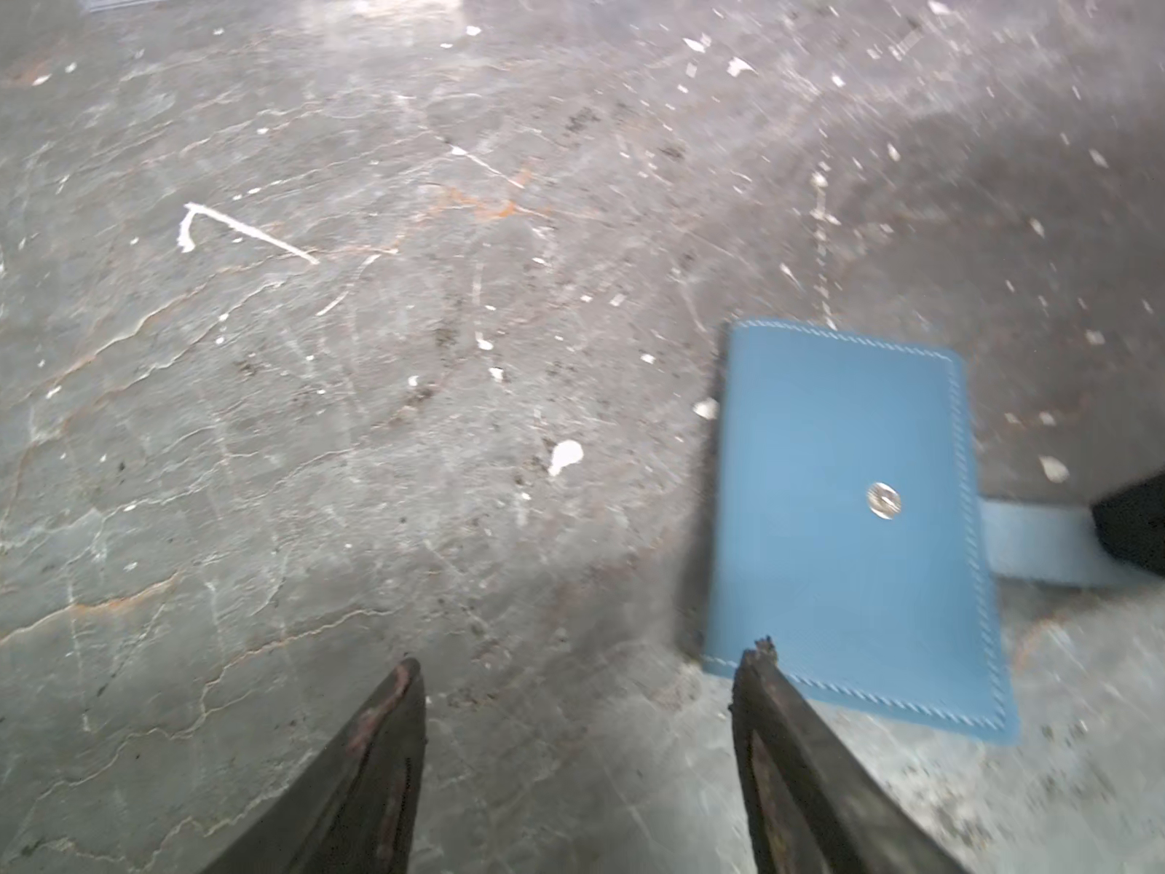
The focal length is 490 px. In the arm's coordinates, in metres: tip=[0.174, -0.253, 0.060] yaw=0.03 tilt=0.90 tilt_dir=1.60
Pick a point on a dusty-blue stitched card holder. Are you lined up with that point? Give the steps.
Dusty-blue stitched card holder: at (850, 572)
Spot straight below the gripper: (574, 685)
Error right in the picture ≈ 0.075 m
Error up in the picture ≈ 0.027 m
Picture right, in the arm's axes = (cos(yaw), sin(yaw)) = (cos(0.03), sin(0.03)) = (1.000, 0.030)
Picture up, in the arm's axes = (-sin(yaw), cos(yaw)) = (-0.030, 1.000)
Move = error right * picture right + error up * picture up = 0.075 * (1.000, 0.030) + 0.027 * (-0.030, 1.000) = (0.074, 0.029) m
New position = tip + move = (0.174, -0.253) + (0.074, 0.029) = (0.248, -0.224) m
Length of the move = sqrt(0.074^2 + 0.029^2) = 0.079 m
Lined up (within 0.02 m)? 0.079 >= 0.02, so no
